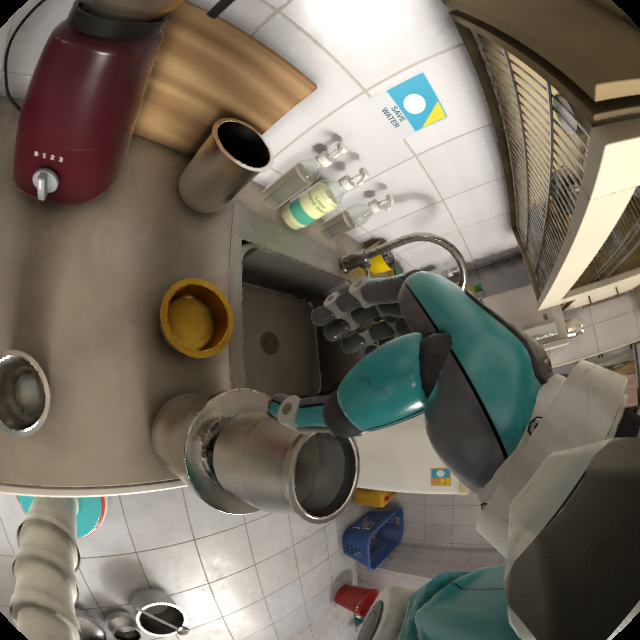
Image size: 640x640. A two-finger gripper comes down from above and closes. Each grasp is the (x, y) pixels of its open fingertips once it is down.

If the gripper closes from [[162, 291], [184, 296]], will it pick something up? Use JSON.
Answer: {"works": false, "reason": "finger_hits_object"}

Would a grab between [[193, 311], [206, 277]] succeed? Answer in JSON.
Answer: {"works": true}

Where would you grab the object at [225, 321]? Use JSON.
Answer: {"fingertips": [[167, 283], [179, 304]]}

